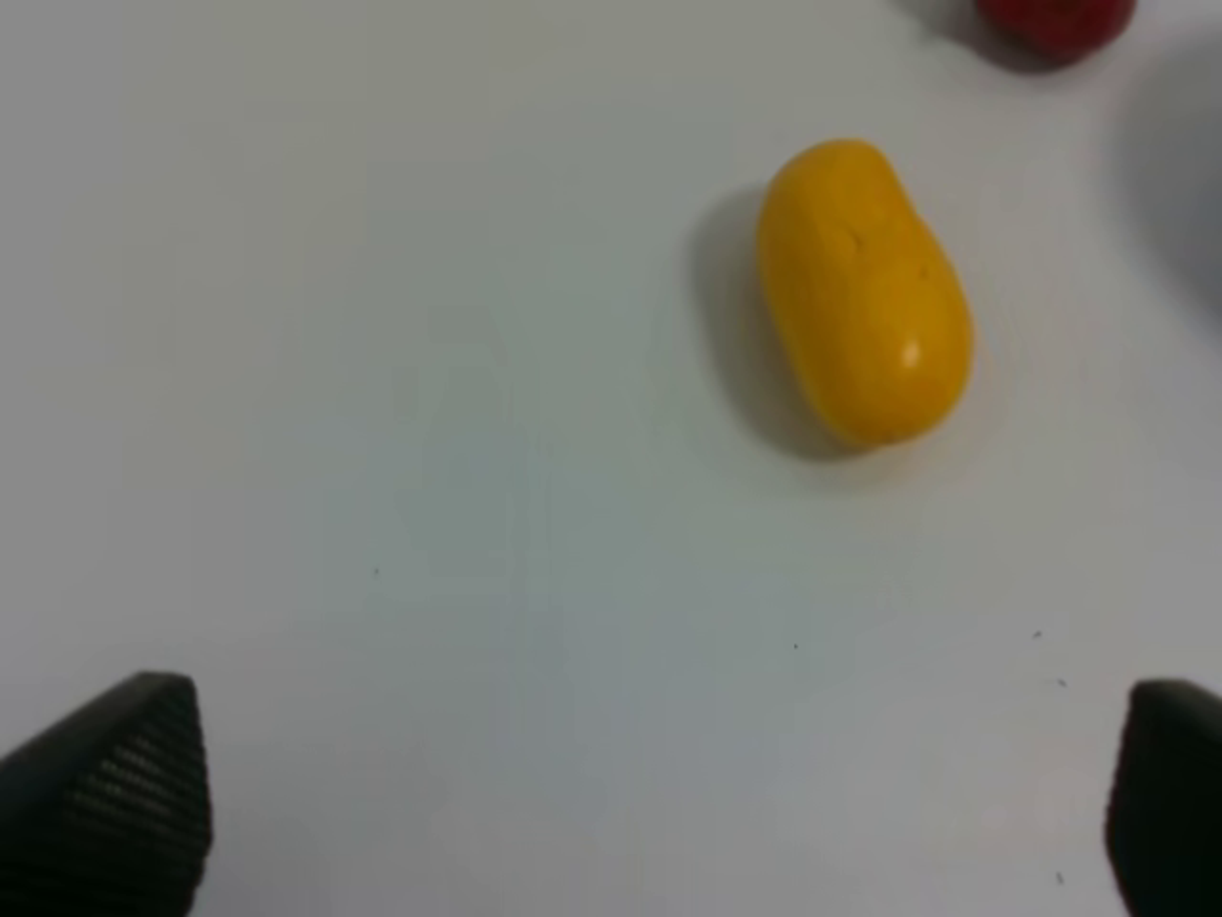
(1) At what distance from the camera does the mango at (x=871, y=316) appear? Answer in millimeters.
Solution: Around 357 millimeters.
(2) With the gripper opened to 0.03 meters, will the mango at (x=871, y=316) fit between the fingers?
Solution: no
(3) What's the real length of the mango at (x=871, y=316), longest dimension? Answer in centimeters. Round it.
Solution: Maybe 10 centimeters.
